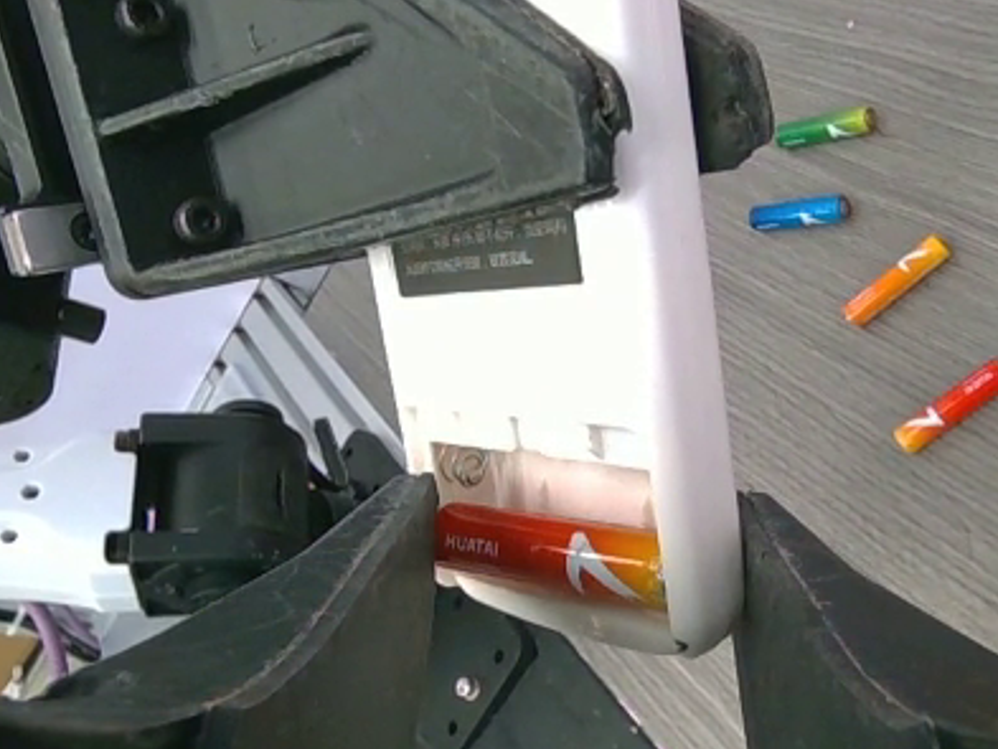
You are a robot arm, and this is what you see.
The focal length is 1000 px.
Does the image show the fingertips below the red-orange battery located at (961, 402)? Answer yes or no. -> yes
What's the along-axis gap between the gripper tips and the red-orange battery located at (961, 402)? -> 12.7 cm
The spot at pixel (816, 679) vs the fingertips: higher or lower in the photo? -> lower
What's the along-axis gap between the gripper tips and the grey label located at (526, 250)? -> 1.4 cm
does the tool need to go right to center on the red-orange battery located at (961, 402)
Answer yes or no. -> yes
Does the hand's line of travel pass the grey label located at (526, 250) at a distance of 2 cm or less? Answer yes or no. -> no
